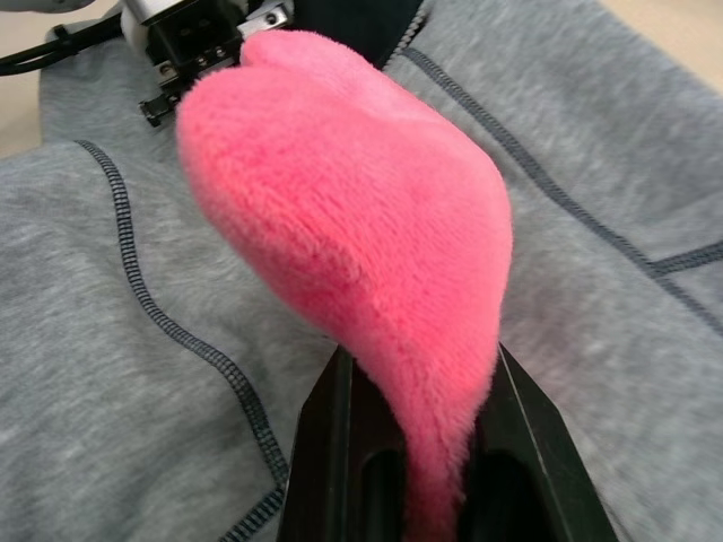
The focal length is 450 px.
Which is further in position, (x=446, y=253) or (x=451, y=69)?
(x=451, y=69)

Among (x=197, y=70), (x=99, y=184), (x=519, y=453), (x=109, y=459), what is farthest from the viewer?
(x=197, y=70)

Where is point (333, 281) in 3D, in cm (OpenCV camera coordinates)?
(-0.3, 0.1, 5.6)

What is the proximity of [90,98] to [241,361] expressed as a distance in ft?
0.774

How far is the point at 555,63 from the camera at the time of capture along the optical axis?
0.187 m

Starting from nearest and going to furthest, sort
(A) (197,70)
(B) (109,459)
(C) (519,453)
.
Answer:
1. (C) (519,453)
2. (B) (109,459)
3. (A) (197,70)

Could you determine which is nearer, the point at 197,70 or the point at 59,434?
the point at 59,434

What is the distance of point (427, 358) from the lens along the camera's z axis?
2.28 inches

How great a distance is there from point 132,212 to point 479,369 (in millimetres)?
143

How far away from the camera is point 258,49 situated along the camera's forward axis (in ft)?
0.247

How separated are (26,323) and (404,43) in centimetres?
18.8

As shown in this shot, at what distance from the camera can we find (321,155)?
5.7 centimetres

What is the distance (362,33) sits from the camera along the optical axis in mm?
213

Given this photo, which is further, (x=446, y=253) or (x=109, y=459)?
(x=109, y=459)

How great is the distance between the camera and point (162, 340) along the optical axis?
0.441 ft

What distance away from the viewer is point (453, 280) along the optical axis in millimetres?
60

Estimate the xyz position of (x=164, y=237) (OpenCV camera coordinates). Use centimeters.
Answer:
(-6.9, -1.2, 16.1)

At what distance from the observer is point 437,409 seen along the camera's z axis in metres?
0.058

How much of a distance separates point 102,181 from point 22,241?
3.4cm

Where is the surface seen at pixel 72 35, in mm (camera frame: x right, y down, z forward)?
(-175, -146, 274)

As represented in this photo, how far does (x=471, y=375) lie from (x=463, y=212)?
23 mm

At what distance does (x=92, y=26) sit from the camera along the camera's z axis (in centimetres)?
27.3

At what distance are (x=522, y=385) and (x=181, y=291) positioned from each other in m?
0.119
